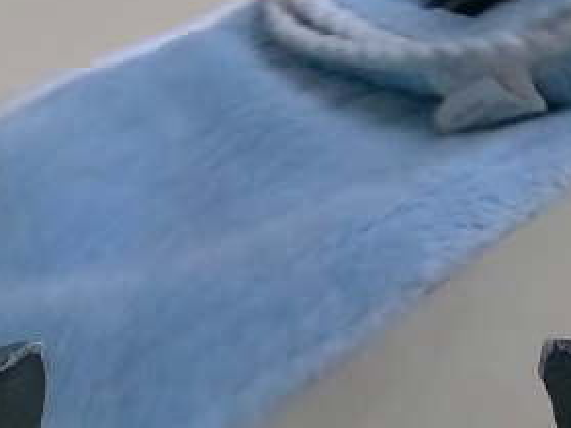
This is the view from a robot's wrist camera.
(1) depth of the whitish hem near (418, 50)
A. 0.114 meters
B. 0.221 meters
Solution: B
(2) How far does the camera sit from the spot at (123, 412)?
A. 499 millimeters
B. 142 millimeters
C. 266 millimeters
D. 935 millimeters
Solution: B
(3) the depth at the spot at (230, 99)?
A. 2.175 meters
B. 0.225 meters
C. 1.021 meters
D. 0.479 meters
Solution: B
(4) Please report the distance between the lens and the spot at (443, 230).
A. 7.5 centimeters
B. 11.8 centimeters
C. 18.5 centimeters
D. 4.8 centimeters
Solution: C
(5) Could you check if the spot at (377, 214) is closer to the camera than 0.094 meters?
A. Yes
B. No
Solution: B
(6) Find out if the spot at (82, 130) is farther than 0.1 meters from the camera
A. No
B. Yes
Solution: B
